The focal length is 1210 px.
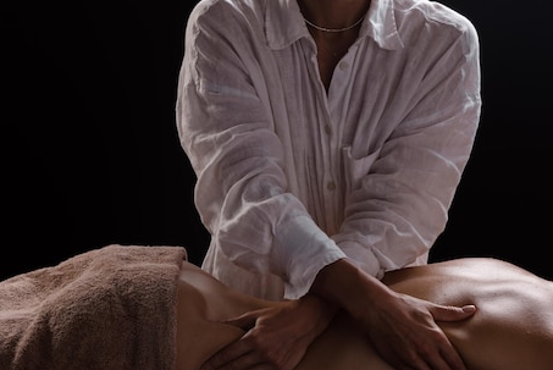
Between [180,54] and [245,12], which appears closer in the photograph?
[245,12]

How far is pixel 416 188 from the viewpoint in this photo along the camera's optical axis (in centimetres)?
246

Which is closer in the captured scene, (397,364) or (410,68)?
(397,364)

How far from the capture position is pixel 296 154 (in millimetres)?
2579

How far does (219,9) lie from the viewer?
258 centimetres

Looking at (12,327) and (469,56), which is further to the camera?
(469,56)

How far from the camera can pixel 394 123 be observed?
2.54 meters

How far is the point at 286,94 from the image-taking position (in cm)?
257

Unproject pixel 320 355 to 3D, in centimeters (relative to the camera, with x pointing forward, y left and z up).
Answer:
(218, -8, -31)

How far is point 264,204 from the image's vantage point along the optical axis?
236cm

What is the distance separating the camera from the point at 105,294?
7.02 feet

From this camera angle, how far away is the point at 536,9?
3.53 meters

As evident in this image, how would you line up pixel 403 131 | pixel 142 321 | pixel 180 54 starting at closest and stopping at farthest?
pixel 142 321, pixel 403 131, pixel 180 54

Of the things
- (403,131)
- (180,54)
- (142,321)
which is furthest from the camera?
(180,54)

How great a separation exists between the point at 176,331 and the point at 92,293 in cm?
17

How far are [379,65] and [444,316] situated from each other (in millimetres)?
629

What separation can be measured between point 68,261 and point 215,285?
315mm

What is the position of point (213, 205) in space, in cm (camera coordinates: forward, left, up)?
(254, 13, -4)

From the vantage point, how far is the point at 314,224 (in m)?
2.35

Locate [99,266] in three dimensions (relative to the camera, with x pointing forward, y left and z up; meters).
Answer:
(2.26, 0.33, -0.15)

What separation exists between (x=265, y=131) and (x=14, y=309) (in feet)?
2.04

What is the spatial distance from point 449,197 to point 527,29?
3.87 feet

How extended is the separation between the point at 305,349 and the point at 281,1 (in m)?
0.81
